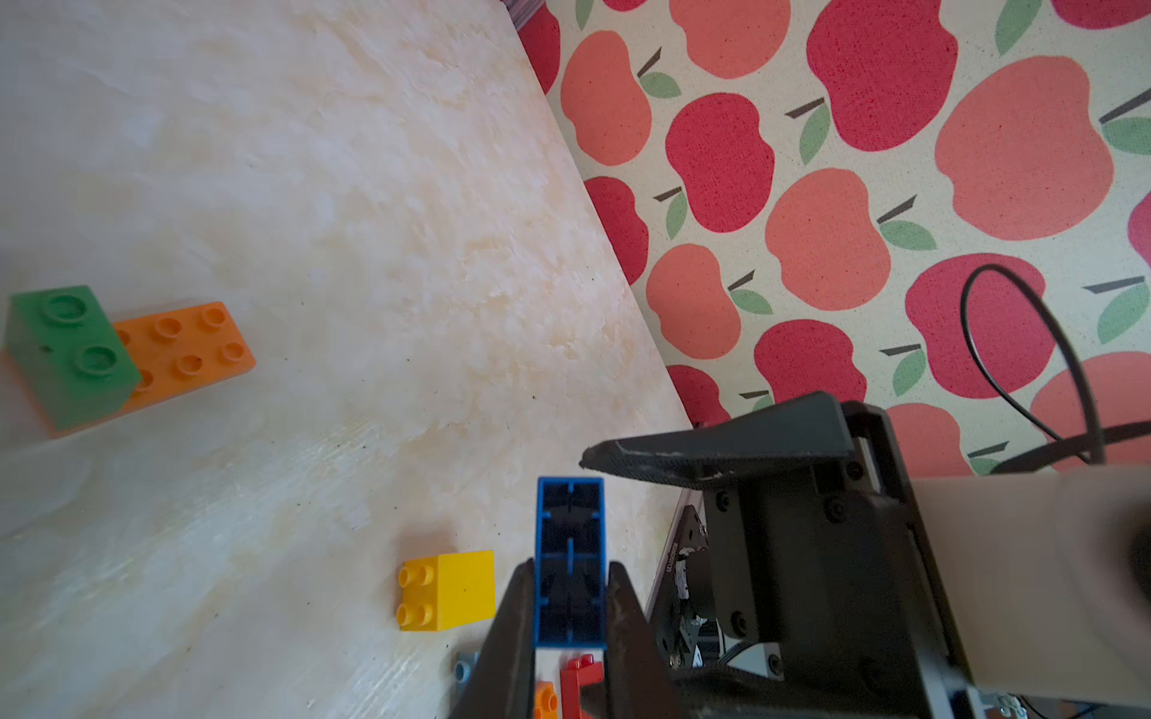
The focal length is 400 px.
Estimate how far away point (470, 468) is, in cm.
28.1
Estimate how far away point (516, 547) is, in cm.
29.1
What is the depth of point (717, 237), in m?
0.63
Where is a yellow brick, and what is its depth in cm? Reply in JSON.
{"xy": [449, 582], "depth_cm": 20.7}
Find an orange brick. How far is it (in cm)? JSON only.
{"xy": [189, 350], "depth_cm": 17.0}
